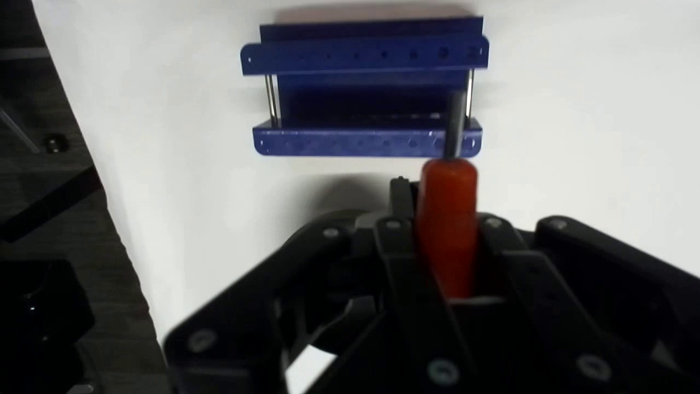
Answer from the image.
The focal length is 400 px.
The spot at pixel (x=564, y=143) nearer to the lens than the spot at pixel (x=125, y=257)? Yes.
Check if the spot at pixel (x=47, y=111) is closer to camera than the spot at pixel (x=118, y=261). Yes.
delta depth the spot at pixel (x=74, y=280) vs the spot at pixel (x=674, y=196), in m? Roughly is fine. 1.5
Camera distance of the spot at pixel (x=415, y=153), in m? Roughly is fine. 0.3
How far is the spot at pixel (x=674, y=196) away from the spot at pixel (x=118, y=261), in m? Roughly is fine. 1.9
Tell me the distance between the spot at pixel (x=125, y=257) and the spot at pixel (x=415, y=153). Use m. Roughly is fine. 1.8
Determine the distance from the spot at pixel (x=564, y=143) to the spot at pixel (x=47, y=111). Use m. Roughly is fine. 1.8
